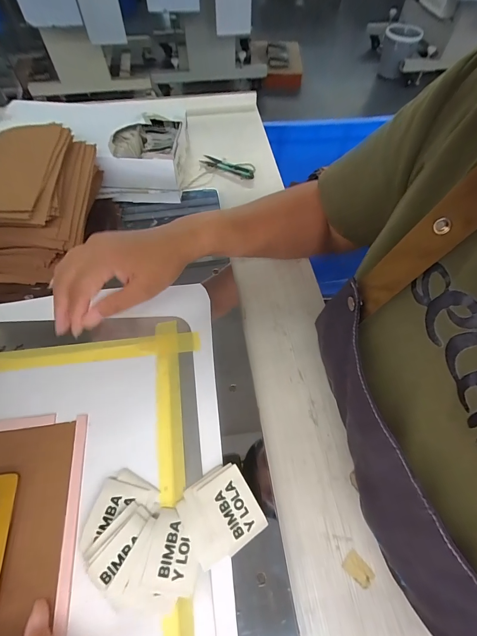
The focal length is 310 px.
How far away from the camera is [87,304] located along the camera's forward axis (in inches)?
11.44

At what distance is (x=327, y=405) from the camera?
1.140 ft

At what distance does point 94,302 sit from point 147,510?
0.19m

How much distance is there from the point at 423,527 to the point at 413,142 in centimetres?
26.6

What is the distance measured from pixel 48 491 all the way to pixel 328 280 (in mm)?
621

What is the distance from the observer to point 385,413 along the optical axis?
22.2 cm

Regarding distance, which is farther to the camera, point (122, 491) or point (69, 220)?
point (69, 220)

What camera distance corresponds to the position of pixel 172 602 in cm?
24.3

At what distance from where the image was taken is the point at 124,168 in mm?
479

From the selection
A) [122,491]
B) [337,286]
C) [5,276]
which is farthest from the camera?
[337,286]

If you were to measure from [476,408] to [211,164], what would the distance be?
51.5 centimetres

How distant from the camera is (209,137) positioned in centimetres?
64.6

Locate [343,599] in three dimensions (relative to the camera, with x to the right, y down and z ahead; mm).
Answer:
(87, 234, 259)

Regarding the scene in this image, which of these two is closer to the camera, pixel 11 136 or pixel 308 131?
pixel 11 136

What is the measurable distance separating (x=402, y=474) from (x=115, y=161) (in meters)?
0.52

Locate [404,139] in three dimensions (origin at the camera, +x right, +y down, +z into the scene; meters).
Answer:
(0.133, -0.143, 0.251)

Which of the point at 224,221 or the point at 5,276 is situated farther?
the point at 5,276

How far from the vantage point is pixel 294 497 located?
300 mm

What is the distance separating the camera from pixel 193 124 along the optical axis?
24.15 inches

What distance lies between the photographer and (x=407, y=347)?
0.22 meters

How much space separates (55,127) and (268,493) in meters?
0.69

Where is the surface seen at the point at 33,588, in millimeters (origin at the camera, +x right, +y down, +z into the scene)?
(-163, 215, 248)

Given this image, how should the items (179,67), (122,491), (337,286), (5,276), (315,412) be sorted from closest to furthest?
(122,491)
(315,412)
(5,276)
(337,286)
(179,67)
